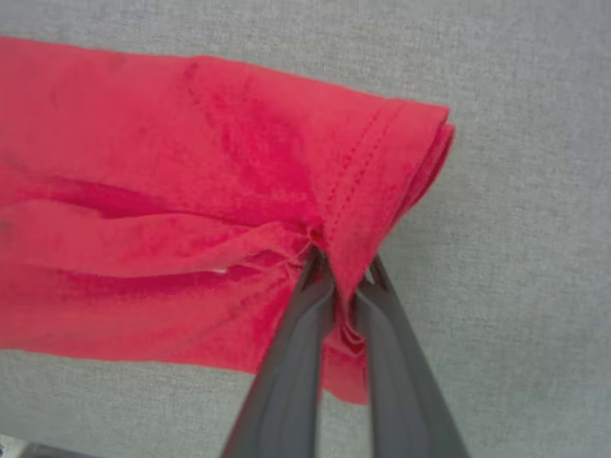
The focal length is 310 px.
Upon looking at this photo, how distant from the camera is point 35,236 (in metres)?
0.15

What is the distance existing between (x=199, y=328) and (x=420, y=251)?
0.11 meters

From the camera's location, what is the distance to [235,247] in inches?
5.29

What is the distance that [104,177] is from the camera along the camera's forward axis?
5.74 inches

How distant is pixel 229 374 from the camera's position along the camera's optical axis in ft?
0.50

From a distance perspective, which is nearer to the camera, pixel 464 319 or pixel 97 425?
pixel 464 319

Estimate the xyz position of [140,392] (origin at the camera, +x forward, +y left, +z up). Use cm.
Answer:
(15.8, 8.0, -7.9)

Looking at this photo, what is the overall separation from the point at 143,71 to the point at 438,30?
5.40 inches

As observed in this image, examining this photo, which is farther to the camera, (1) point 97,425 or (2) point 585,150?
(1) point 97,425

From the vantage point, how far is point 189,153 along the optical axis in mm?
141

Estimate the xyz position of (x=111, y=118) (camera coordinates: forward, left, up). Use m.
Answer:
(0.145, 0.086, 0.049)

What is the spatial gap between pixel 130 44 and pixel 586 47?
0.22 m

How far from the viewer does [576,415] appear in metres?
0.13

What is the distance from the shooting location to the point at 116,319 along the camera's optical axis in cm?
15.3

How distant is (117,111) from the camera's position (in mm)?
144

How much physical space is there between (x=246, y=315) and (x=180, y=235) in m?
0.05

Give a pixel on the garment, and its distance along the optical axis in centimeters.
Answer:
(157,210), 14.6 centimeters
